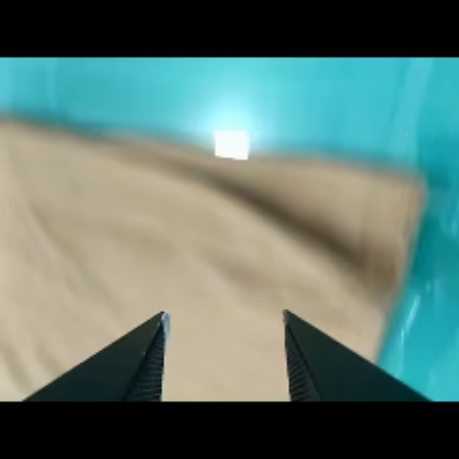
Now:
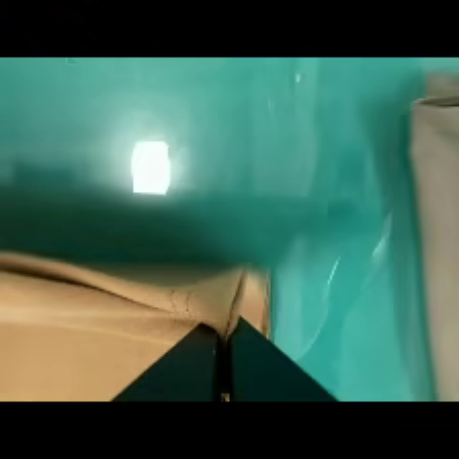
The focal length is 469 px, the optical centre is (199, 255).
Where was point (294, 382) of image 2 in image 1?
on the gripper
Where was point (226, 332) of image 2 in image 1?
on the gripper
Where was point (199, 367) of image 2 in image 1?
on the gripper
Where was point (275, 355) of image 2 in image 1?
on the gripper
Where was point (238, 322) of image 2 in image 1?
on the gripper
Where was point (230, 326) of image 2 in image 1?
on the gripper
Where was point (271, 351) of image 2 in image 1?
on the gripper
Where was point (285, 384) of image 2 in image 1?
on the gripper
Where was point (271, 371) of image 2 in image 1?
on the gripper
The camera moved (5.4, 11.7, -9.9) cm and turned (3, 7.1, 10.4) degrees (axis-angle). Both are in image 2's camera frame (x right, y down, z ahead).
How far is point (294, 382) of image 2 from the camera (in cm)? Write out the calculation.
Same point in image 1: it moves with the camera, so can't triangulate
Estimated depth ≈ 11.1 cm
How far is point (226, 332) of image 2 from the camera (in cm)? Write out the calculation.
Same point in image 1: it moves with the camera, so can't triangulate
Estimated depth ≈ 15.1 cm
